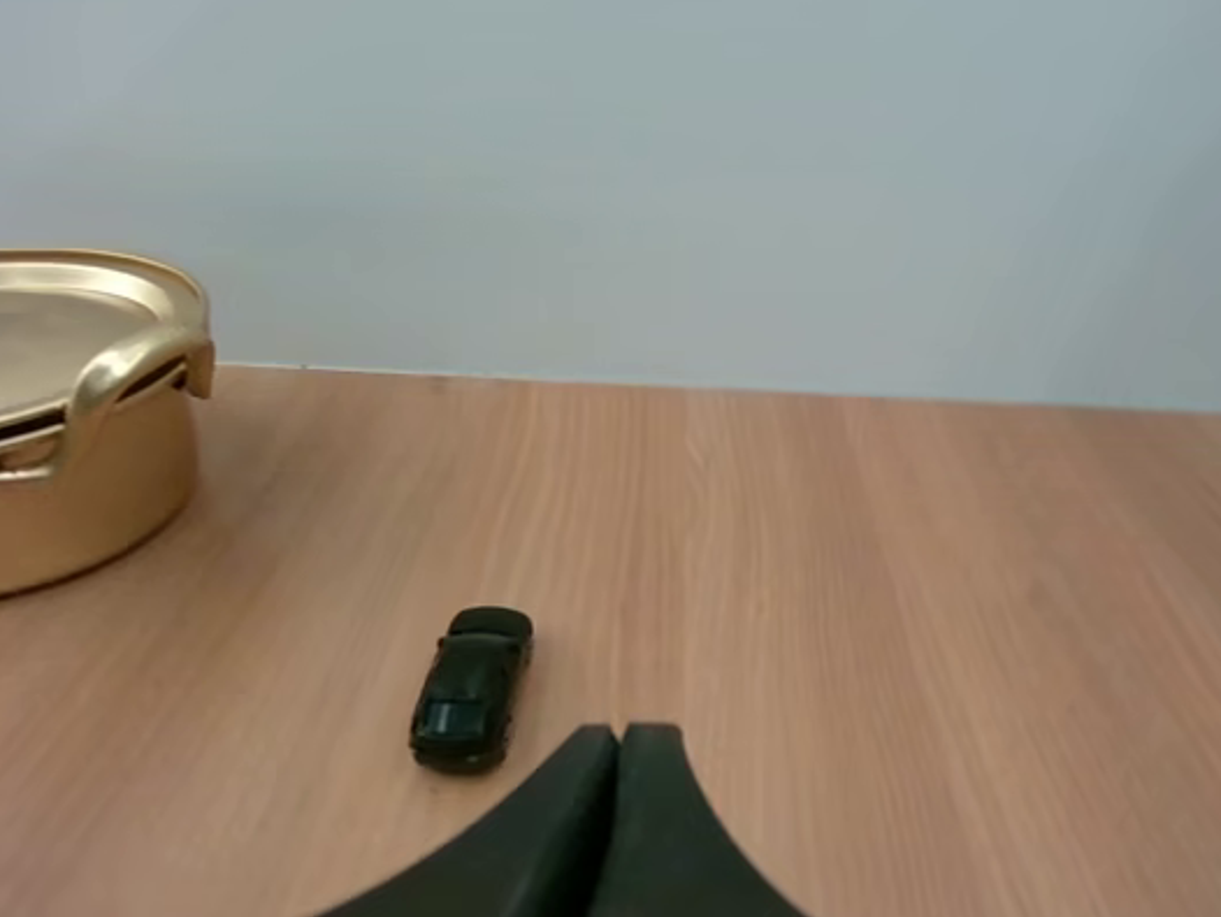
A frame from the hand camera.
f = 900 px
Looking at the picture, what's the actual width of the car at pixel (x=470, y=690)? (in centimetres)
The width of the car at pixel (x=470, y=690) is 2.7 centimetres.
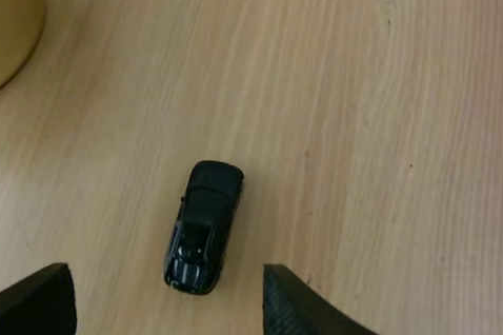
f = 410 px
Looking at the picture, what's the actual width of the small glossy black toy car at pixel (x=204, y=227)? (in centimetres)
The width of the small glossy black toy car at pixel (x=204, y=227) is 2.7 centimetres.
